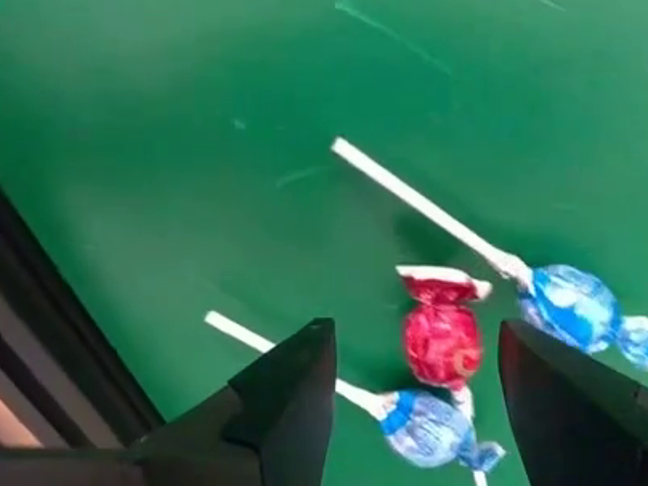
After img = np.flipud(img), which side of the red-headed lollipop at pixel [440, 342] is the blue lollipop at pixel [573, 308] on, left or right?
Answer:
right
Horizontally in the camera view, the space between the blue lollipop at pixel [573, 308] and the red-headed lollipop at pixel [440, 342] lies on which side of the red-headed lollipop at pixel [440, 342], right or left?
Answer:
right
